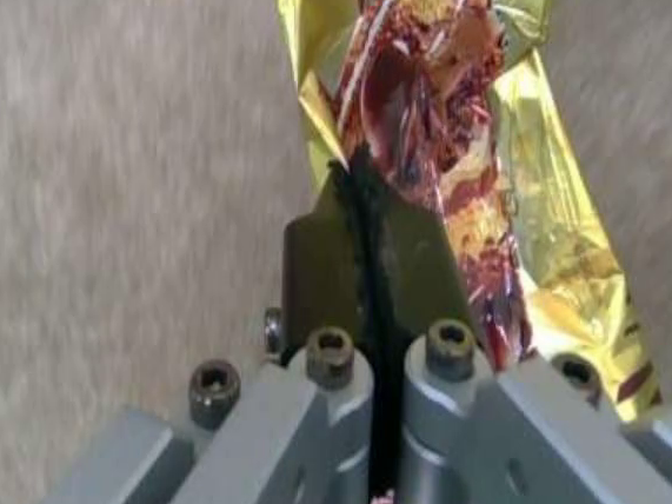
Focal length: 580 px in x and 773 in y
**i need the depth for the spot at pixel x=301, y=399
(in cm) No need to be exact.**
Somewhere near 8 cm.

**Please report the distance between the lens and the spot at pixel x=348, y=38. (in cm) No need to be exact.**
Roughly 13 cm.

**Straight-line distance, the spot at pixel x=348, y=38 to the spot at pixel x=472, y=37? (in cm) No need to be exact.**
Looks like 3 cm.

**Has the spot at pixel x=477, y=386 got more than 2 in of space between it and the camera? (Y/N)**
Y

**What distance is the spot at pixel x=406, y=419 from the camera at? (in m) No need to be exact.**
Estimated at 0.10 m.

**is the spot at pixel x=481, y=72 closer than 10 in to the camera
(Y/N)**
Y

